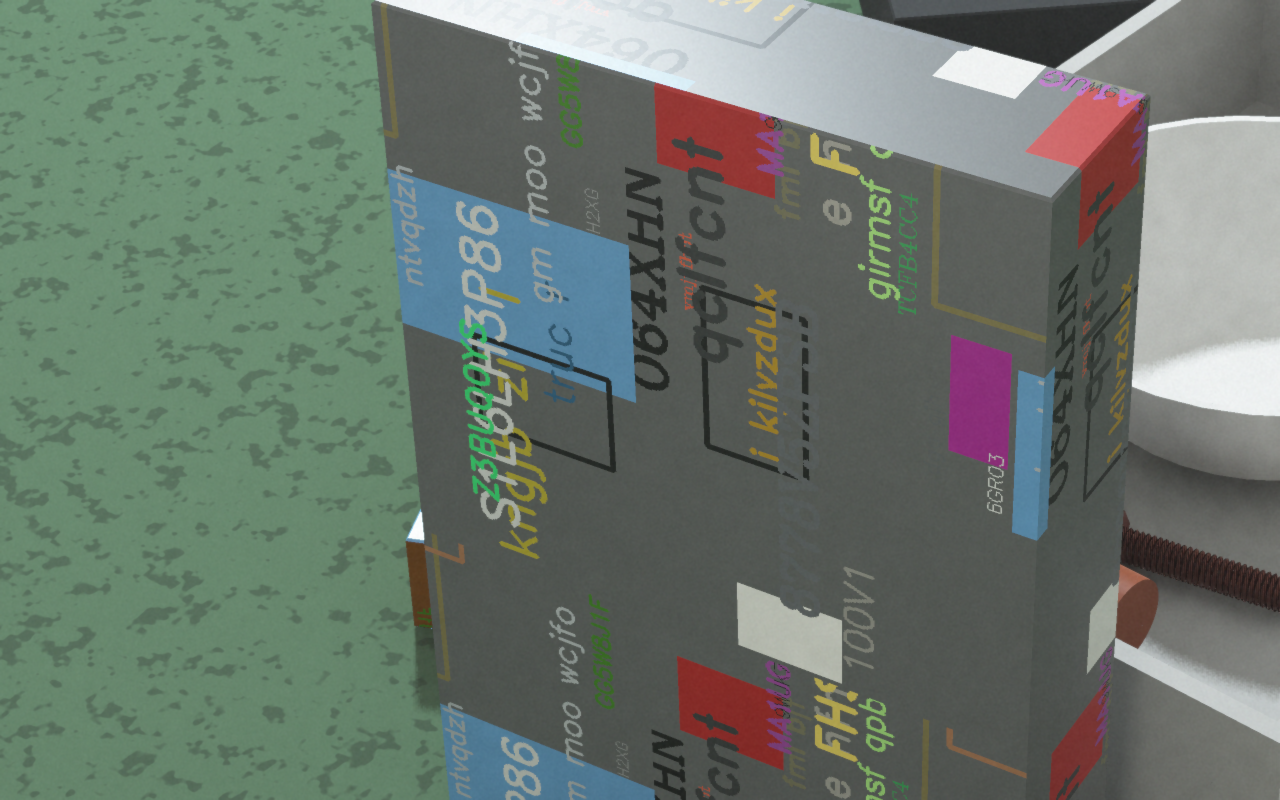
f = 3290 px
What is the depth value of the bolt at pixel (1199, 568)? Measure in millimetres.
1050 mm

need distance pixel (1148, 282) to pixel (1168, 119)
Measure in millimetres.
102 mm

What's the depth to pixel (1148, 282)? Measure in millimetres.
1171 mm

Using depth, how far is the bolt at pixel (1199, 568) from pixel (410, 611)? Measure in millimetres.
255 mm

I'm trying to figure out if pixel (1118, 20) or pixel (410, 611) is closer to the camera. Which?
pixel (410, 611)

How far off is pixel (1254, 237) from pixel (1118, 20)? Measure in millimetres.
136 mm

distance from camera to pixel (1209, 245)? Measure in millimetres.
1178 mm

